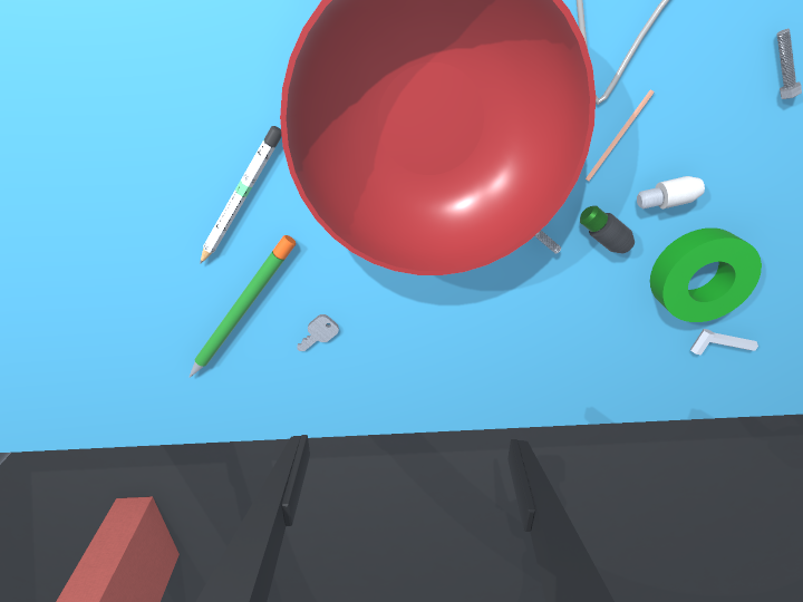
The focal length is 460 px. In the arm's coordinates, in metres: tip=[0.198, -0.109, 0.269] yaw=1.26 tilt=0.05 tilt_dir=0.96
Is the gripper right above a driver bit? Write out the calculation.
Driver bit: at (620, 135)
Where the gripper would land: (397, 241)
Offset right in the image ≈ 0.138 m
Offset up in the image ≈ 0.071 m
Image right, in the arm's axes = (cos(yaw), sin(yaw)) = (cos(1.26), sin(1.26)) = (0.306, 0.952)
Image up, in the arm's axes = (-sin(yaw), cos(yaw)) = (-0.952, 0.306)
Move = offset right × image right + offset up × image up = 0.138 × (0.306, 0.952) + 0.071 × (-0.952, 0.306) = (-0.025, 0.153) m
Target = tip + move = (0.198, -0.109) + (-0.025, 0.153) = (0.173, 0.044) m
Distance to move = √((-0.025)² + 0.153²) = 0.155 m
Lined up (within 0.02 m)? 0.155 ≥ 0.02, so no
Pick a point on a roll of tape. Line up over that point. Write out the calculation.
Roll of tape: at (719, 288)
Where the gripper would land: (397, 241)
Offset right in the image ≈ 0.232 m
Offset up in the image ≈ -0.033 m
Image right, in the arm's axes = (cos(yaw), sin(yaw)) = (cos(1.26), sin(1.26)) = (0.306, 0.952)
Image up, in the arm's axes = (-sin(yaw), cos(yaw)) = (-0.952, 0.306)
Move = offset right × image right + offset up × image up = 0.232 × (0.306, 0.952) + (-0.033) × (-0.952, 0.306) = (0.102, 0.211) m
Target = tip + move = (0.198, -0.109) + (0.102, 0.211) = (0.300, 0.102) m
Distance to move = √(0.102² + 0.211²) = 0.234 m
Lined up already (within 0.02 m)? 0.234 ≥ 0.02, so no
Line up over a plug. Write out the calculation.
Plug: at (607, 230)
Where the gripper would land: (397, 241)
Offset right in the image ≈ 0.136 m
Offset up in the image ≈ 0.014 m
Image right, in the arm's axes = (cos(yaw), sin(yaw)) = (cos(1.26), sin(1.26)) = (0.306, 0.952)
Image up, in the arm's axes = (-sin(yaw), cos(yaw)) = (-0.952, 0.306)
Move = offset right × image right + offset up × image up = 0.136 × (0.306, 0.952) + 0.014 × (-0.952, 0.306) = (0.028, 0.134) m
Target = tip + move = (0.198, -0.109) + (0.028, 0.134) = (0.226, 0.025) m
Distance to move = √(0.028² + 0.134²) = 0.137 m
Lined up already (within 0.02 m)? 0.137 ≥ 0.02, so no
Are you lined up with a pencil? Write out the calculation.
Pencil: at (241, 191)
Where the gripper would land: (397, 241)
Offset right in the image ≈ -0.100 m
Offset up in the image ≈ 0.037 m
Image right, in the arm's axes = (cos(yaw), sin(yaw)) = (cos(1.26), sin(1.26)) = (0.306, 0.952)
Image up, in the arm's axes = (-sin(yaw), cos(yaw)) = (-0.952, 0.306)
Move = offset right × image right + offset up × image up = -0.100 × (0.306, 0.952) + 0.037 × (-0.952, 0.306) = (-0.066, -0.084) m
Target = tip + move = (0.198, -0.109) + (-0.066, -0.084) = (0.132, -0.193) m
Distance to move = √((-0.066)² + (-0.084)²) = 0.107 m
Lined up (within 0.02 m)? 0.107 ≥ 0.02, so no
